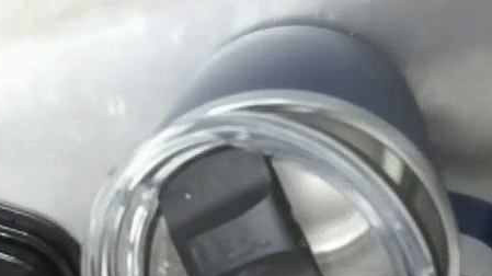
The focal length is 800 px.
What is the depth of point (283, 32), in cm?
26.1
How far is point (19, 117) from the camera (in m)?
0.291
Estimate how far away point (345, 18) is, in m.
0.268
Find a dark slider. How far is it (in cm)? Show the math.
Position in the image: (239, 239)
Edges: (184, 267), (293, 218)
Size in pixels = √((293 - 184)² + (267 - 218)²) = 120 px
Actual size ≈ 3.0 cm
Distance = focal length × actual size / size in pixels = 800 × 3.0 / 120 = 20.0 cm
